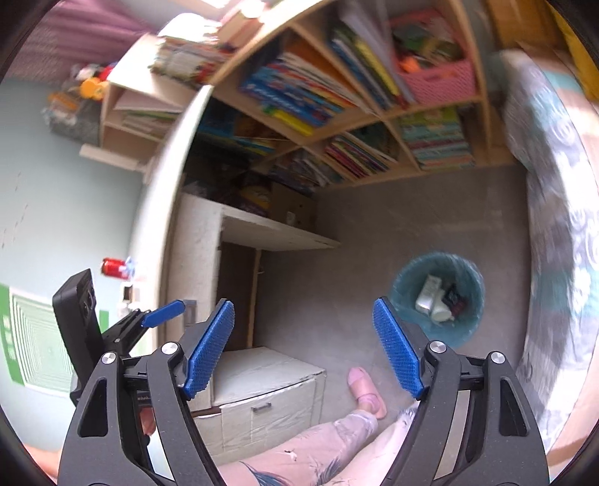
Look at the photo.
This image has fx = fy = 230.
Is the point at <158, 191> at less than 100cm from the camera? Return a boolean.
True
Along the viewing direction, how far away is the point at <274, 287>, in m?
1.213m.
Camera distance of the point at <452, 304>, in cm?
58.6cm.
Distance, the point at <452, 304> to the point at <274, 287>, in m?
0.879m.
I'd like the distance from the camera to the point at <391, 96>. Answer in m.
0.466m.
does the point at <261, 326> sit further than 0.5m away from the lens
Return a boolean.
True
